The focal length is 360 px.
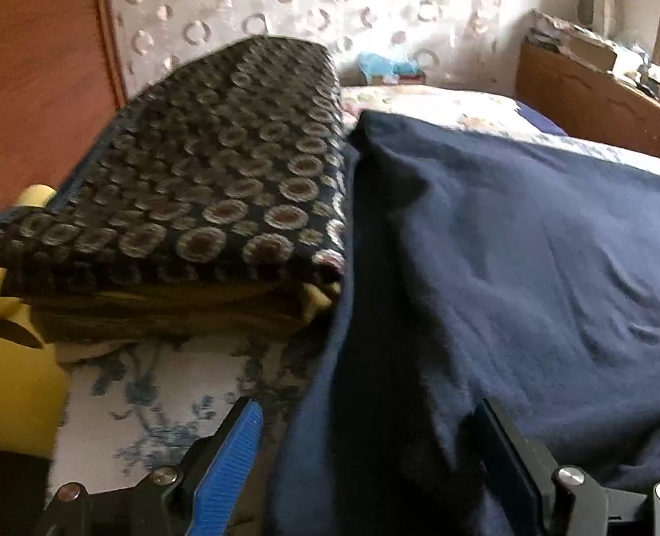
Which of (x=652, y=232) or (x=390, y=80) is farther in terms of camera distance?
(x=390, y=80)

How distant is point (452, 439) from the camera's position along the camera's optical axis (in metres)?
0.097

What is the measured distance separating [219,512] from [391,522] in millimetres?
58

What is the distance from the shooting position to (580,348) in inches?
5.05

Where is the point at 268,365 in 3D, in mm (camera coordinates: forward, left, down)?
(148, 27, 41)

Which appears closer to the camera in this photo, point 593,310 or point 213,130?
point 593,310

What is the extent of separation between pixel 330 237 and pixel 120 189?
13.2cm

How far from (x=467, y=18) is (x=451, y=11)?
0.334 feet

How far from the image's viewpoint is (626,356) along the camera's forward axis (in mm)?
123

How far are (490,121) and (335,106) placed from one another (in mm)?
1085

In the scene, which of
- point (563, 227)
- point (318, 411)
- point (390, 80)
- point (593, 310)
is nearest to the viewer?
point (318, 411)

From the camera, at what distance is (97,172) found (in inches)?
7.46

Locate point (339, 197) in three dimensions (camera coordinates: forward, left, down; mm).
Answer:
(150, -4, -30)

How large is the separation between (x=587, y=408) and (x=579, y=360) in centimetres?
2.5

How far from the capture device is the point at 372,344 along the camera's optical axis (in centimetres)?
13.7

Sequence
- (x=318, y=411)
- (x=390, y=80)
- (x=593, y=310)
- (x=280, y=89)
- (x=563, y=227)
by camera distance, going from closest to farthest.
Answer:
(x=318, y=411), (x=593, y=310), (x=563, y=227), (x=280, y=89), (x=390, y=80)

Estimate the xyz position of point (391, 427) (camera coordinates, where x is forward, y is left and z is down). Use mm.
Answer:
(114, -21, 54)

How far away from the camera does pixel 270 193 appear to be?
140 millimetres

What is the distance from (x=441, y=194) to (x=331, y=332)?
0.345 ft

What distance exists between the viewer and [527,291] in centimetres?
14.8

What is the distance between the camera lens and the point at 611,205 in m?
0.220

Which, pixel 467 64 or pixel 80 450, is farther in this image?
pixel 467 64

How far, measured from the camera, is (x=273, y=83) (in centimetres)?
24.5
